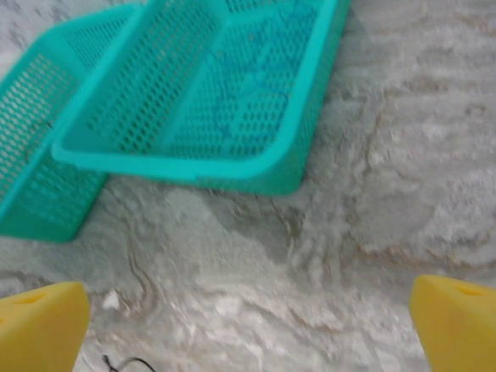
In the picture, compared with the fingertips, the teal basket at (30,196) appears higher.
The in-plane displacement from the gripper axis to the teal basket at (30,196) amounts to 218 mm left and 95 mm down.
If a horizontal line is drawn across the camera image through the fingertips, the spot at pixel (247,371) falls below it.
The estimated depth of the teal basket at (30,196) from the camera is 332 mm.
